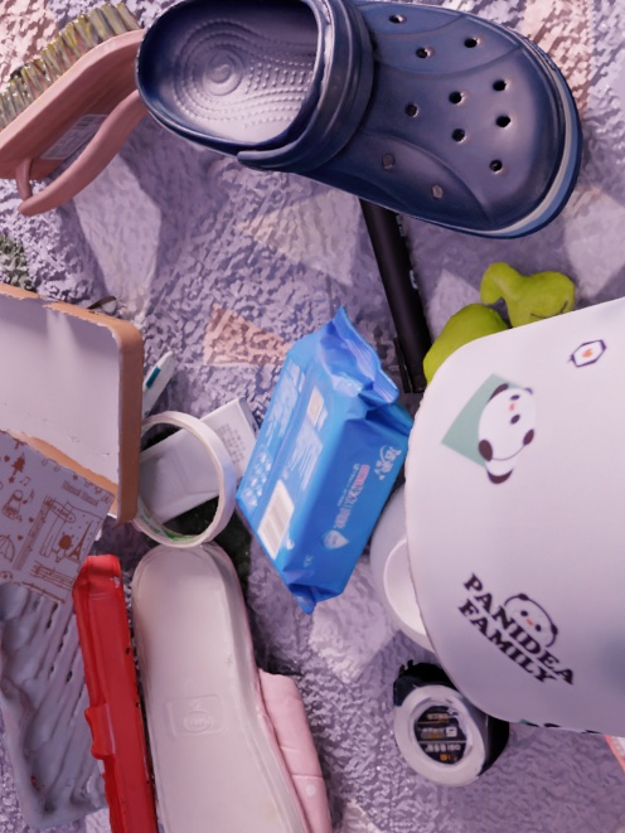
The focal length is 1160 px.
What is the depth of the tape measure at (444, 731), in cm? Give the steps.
Edges: (393, 682), (493, 764)
Actual size ≈ 7.6 cm
Apparent size = √((493 - 393)² + (764 - 682)²) = 129 px
Distance from the camera = focal length × actual size / apparent size = 1160 × 7.6 / 129 = 68.3 cm
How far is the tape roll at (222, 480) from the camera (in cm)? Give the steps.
Edges: (182, 412), (182, 548)
Actual size ≈ 8.5 cm
Apparent size = 548 - 412 = 136 px
Distance from the camera = focal length × actual size / apparent size = 1160 × 8.5 / 136 = 72.5 cm
